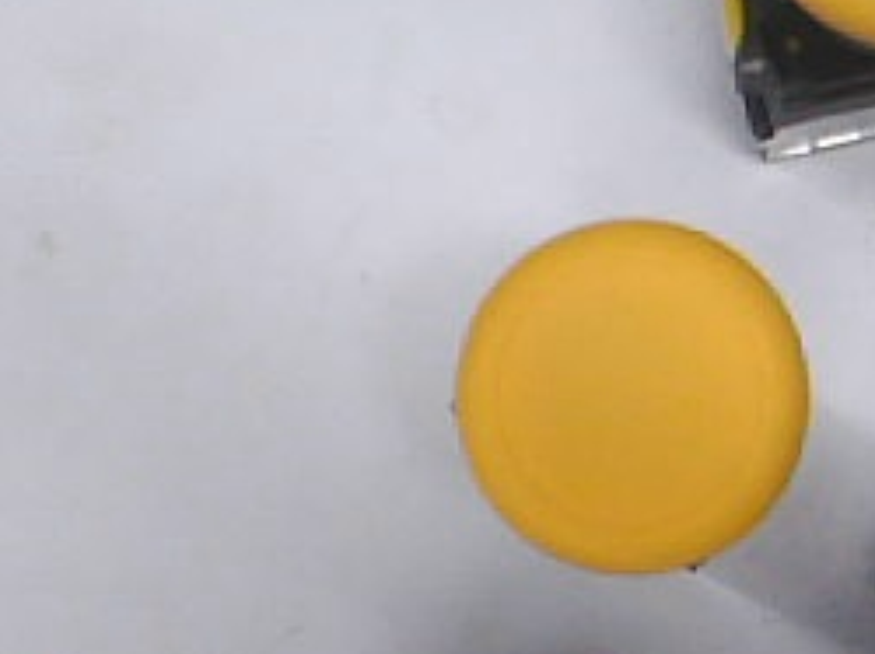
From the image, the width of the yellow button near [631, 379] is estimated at 3.8 cm.
